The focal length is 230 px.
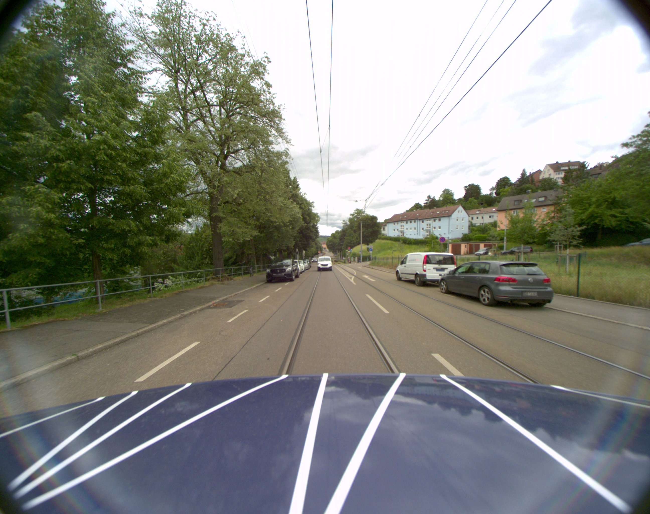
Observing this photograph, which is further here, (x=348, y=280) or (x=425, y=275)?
(x=348, y=280)

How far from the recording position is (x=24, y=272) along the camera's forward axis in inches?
251

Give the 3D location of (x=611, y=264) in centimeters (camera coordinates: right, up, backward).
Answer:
(3125, -54, -2499)

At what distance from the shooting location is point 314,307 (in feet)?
25.5

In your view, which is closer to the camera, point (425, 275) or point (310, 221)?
point (425, 275)

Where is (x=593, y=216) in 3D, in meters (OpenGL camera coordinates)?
(40.40, 6.40, -34.48)

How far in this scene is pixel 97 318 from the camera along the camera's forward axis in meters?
6.60

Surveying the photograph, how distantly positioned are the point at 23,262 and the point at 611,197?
2200 inches

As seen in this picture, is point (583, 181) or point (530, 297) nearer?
point (530, 297)

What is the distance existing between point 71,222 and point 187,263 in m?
33.2

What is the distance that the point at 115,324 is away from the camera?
20.3ft

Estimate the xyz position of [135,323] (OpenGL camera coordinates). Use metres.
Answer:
(-5.27, -1.76, -6.32)

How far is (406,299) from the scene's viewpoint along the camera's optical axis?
9230 millimetres

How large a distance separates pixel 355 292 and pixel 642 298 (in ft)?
29.5

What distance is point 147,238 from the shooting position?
8.18 metres

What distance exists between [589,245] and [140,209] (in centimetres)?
5941

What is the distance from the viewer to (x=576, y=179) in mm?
39932

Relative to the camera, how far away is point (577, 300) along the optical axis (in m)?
8.14

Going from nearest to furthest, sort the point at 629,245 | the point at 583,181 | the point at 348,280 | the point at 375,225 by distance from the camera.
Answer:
the point at 348,280 → the point at 629,245 → the point at 583,181 → the point at 375,225

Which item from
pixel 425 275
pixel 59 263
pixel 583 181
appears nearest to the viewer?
pixel 59 263

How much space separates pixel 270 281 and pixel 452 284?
38.1 feet

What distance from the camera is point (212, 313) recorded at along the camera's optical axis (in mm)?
7800

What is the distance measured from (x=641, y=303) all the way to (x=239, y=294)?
14.2 m
